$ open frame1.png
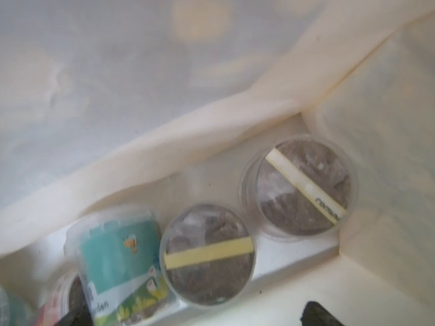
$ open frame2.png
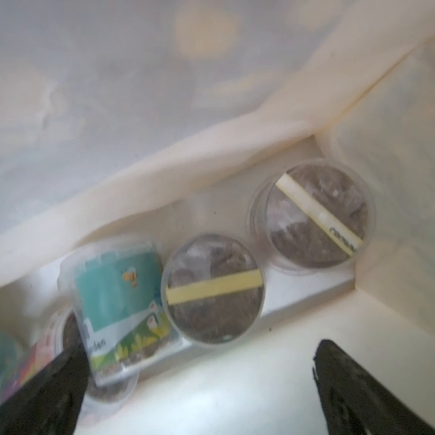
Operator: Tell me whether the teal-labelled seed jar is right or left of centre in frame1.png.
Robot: Left
